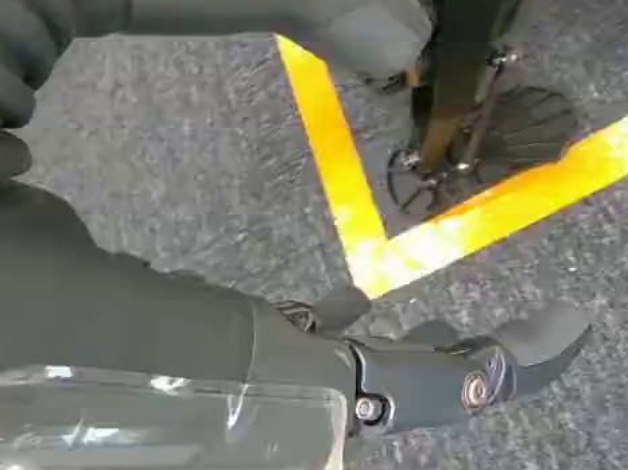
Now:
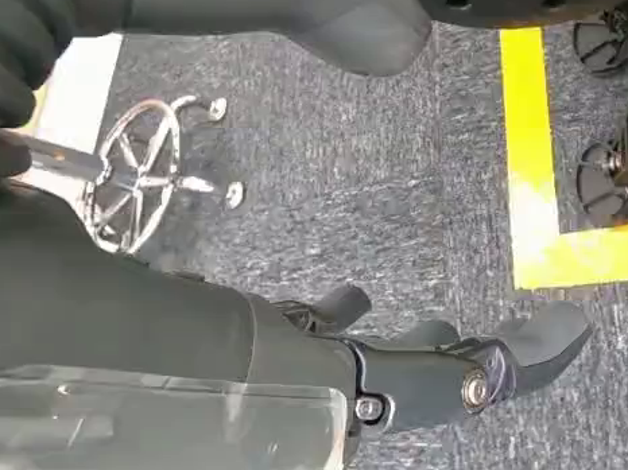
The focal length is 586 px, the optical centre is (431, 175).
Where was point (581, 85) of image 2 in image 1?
[373, 105]
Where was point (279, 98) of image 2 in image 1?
[79, 195]
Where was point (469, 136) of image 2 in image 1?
[284, 177]
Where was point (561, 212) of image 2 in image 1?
[384, 220]
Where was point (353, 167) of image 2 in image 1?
[177, 240]
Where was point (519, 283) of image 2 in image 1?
[368, 295]
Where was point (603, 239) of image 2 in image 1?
[425, 232]
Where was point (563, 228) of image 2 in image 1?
[390, 233]
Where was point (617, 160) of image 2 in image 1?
[415, 156]
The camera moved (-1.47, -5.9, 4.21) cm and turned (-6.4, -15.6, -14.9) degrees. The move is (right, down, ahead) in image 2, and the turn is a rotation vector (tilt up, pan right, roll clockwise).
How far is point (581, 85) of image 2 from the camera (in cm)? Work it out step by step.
In image 1: (373, 105)
Lens distortion: small
Corrected for the turn = (373, 105) rotated by (6.4, 15.6, 14.9) degrees = (562, 44)
Shift in y = 44 - 85 = -41 px
Pixels from centre = 44 - 175 = -131 px
Depth = (focal length * move down - pixels from centre * move ahead) / shift = (586 * (-5.9) - (-131) * 4.21) / (-41) = (-3457.4 - (-551.51)) / (-41) = -2905.89 / (-41) = 70.9 cm
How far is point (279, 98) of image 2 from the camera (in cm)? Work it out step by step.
In image 1: (79, 195)
Lens distortion: small
Corrected for the turn = (79, 195) rotated by (6.4, 15.6, 14.9) degrees = (280, 68)
Shift in y = 68 - 98 = -30 px
Pixels from centre = 68 - 175 = -107 px
Depth = (focal length * move down - pixels from centre * move ahead) / shift = (586 * (-5.9) - (-107) * 4.21) / (-30) = (-3457.4 - (-450.47)) / (-30) = -3006.93 / (-30) = 100.2 cm
